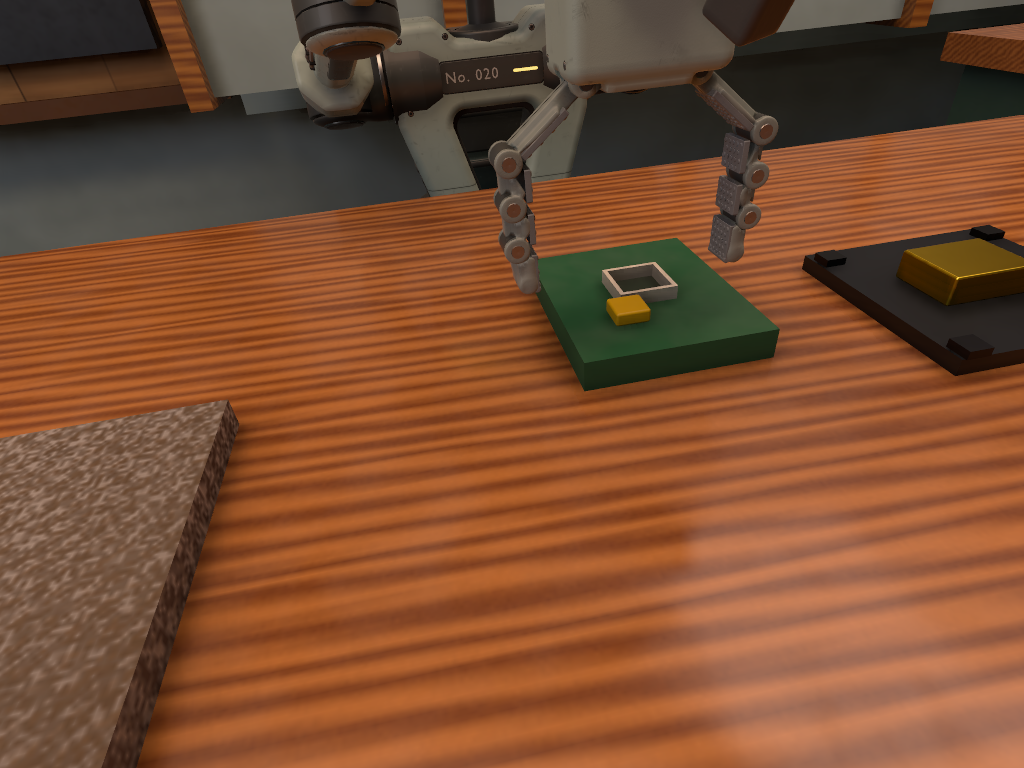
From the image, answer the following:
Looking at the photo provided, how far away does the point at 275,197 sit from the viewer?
218.8 centimetres

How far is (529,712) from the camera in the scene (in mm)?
217

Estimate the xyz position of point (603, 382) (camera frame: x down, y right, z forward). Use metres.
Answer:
(-0.001, 0.058, 0.372)

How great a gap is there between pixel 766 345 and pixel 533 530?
206 mm

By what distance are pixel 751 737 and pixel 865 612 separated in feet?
0.249

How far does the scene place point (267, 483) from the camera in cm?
32.7

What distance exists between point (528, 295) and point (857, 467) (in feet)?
0.894

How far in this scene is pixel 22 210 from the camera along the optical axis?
80.87 inches

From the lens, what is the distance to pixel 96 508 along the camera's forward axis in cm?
29.3

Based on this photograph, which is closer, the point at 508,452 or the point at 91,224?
the point at 508,452

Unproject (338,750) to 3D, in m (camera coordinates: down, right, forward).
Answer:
(0.133, -0.063, 0.212)

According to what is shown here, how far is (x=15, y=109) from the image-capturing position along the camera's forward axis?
1682 millimetres

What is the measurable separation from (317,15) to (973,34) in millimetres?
1610

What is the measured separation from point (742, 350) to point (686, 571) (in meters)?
0.174

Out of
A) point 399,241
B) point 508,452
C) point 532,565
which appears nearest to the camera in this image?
point 532,565

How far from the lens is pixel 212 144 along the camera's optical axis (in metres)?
2.048

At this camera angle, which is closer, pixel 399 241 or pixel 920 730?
pixel 920 730

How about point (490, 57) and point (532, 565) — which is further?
point (490, 57)

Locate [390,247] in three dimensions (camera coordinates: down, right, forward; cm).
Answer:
(-13.9, -12.3, 59.1)

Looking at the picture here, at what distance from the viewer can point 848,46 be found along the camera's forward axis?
7.440 feet

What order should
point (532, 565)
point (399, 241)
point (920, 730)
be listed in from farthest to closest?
point (399, 241) → point (532, 565) → point (920, 730)

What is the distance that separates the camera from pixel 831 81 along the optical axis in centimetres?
233.3

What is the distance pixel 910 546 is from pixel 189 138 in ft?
7.802
